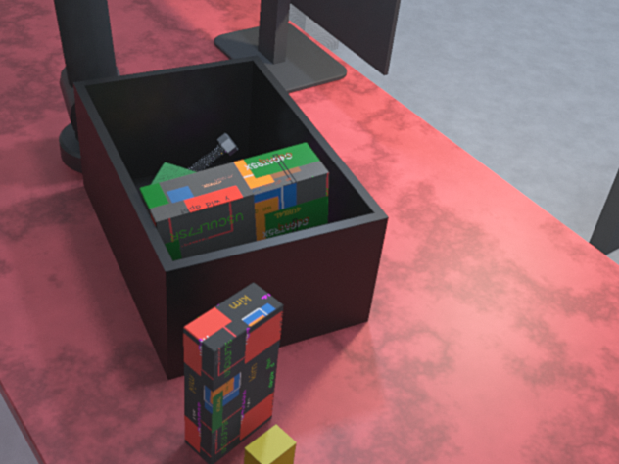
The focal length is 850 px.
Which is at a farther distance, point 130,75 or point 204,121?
point 204,121

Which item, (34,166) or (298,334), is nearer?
(298,334)

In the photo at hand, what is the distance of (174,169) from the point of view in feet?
3.641

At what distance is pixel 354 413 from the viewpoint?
3.121ft

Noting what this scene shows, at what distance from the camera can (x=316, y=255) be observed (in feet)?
3.079

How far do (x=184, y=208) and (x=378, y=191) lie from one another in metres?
0.425

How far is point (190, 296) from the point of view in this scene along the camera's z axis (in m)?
0.891

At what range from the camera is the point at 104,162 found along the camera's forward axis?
1027 millimetres

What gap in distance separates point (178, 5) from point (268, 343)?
3.355ft

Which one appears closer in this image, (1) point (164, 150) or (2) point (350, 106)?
(1) point (164, 150)

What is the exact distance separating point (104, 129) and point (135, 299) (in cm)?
20.9

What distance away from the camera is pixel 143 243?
920 mm

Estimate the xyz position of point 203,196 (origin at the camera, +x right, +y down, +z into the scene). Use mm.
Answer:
(-117, -39, 933)

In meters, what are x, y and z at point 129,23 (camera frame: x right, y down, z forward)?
(-0.338, -0.393, 1.595)

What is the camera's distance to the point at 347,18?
4.343ft

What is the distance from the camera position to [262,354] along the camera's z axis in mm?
841

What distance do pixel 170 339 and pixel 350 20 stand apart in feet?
2.082
